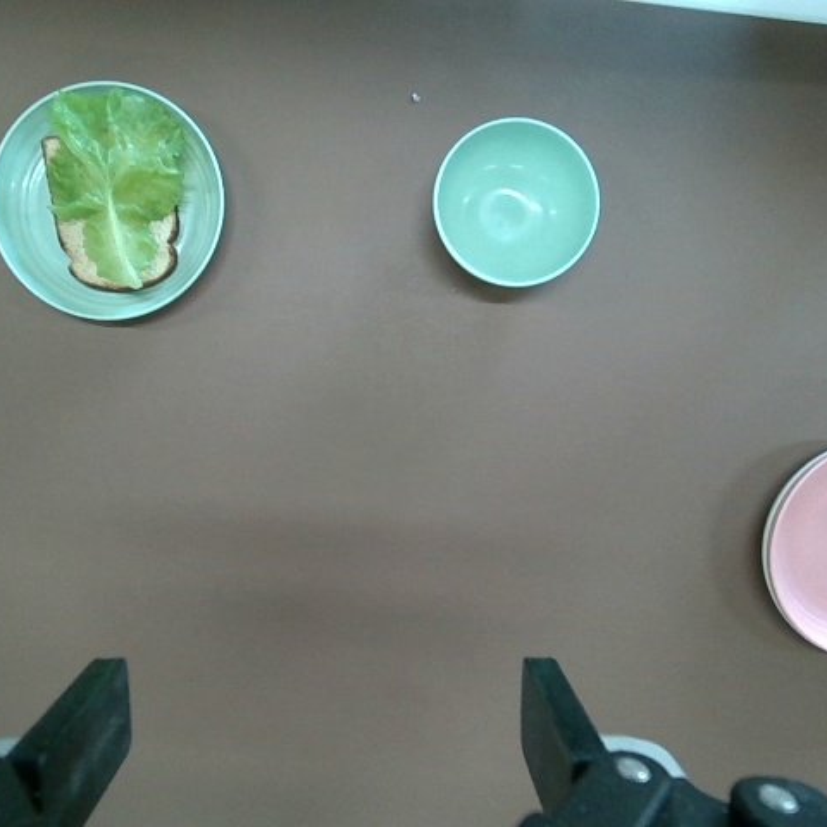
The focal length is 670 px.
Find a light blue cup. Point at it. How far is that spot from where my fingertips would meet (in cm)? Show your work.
Where the fingertips would meet: at (326, 673), depth ≈ 16.4 cm
Light blue cup: at (514, 193), depth ≈ 56.9 cm
Ahead = object depth − fingertip depth = 56.9 − 16.4 = 40.5 cm
Right of the fingertips ≈ 13.5 cm
Down from the fingertips ≈ -25.6 cm
Total distance = √(ahead² + right² + down²) = √(40.5² + 13.5² + (-25.6)²) = 49.8 cm
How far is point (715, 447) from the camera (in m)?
0.60
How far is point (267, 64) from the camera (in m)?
0.58
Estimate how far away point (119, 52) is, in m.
0.58
